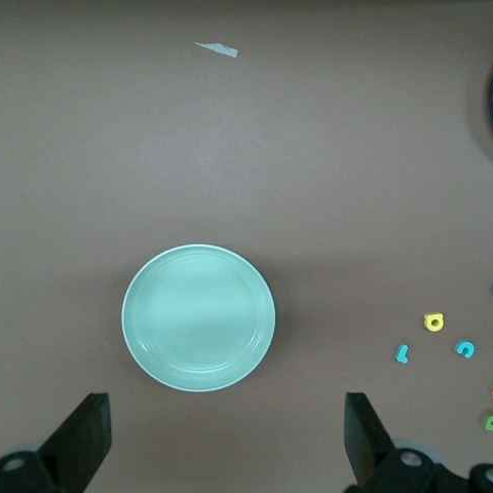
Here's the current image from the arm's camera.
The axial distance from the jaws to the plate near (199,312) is 369 mm.
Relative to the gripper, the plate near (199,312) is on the left.
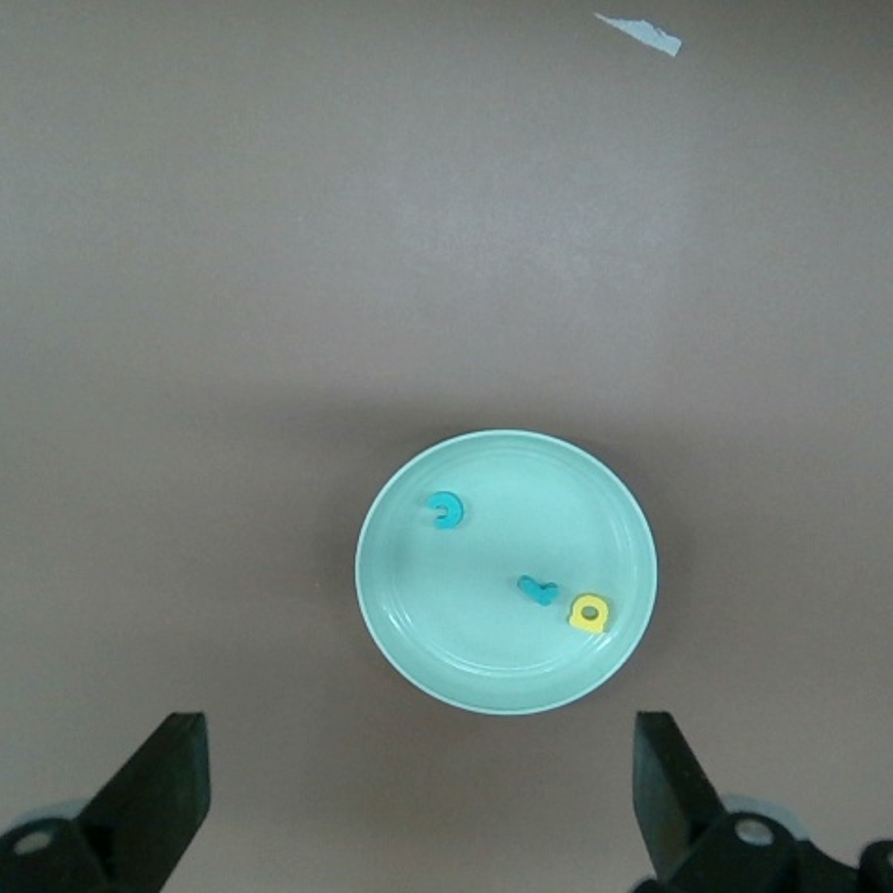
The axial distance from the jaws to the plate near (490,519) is 325 mm.
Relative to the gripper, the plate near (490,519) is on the right.
